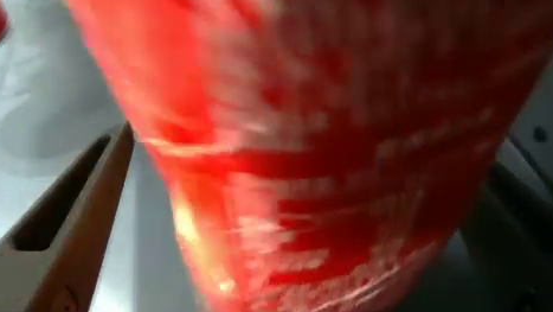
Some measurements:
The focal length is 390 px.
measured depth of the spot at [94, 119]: 257mm
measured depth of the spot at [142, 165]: 227mm
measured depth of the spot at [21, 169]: 230mm
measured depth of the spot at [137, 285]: 191mm
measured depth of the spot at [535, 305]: 79mm
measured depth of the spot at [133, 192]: 218mm
